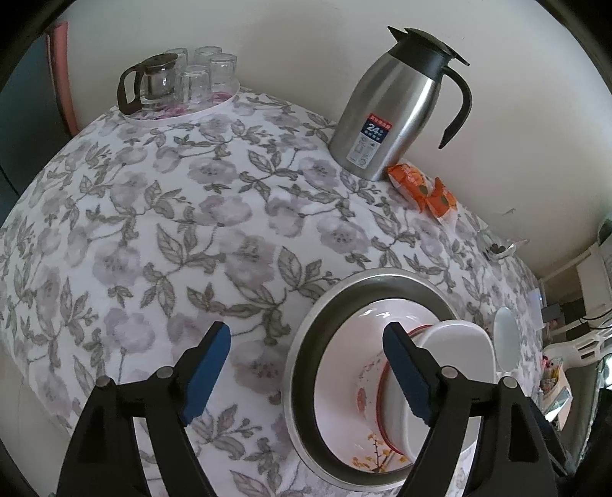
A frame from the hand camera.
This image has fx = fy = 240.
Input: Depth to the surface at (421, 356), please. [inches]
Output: From the viewpoint of this photo, the surface at (421, 356) is 3.2in away.
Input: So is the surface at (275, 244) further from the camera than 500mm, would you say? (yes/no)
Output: no
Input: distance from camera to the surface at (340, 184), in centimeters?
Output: The surface at (340, 184) has a depth from the camera of 35.4cm.
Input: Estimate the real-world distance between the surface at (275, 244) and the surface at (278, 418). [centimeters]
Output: The distance of the surface at (275, 244) from the surface at (278, 418) is about 19.5cm.
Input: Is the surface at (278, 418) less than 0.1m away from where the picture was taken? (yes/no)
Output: no
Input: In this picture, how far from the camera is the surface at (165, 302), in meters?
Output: From where the picture was taken, the surface at (165, 302) is about 0.213m away.
